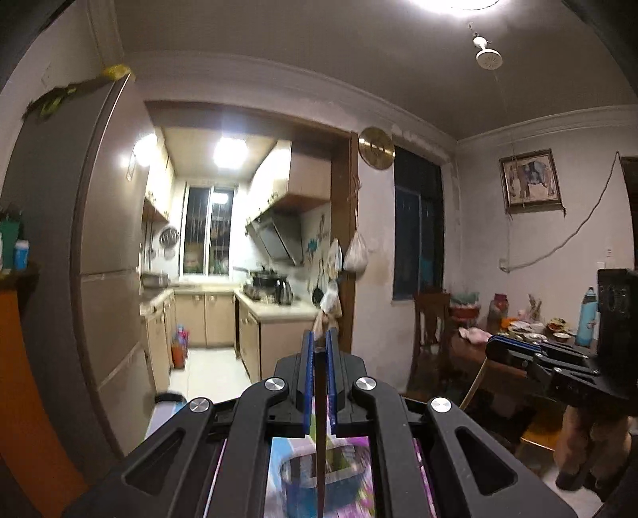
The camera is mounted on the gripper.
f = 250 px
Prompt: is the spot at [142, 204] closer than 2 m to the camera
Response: yes

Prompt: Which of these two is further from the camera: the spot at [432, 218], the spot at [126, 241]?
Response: the spot at [432, 218]

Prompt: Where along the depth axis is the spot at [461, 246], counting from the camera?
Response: 2.24 m

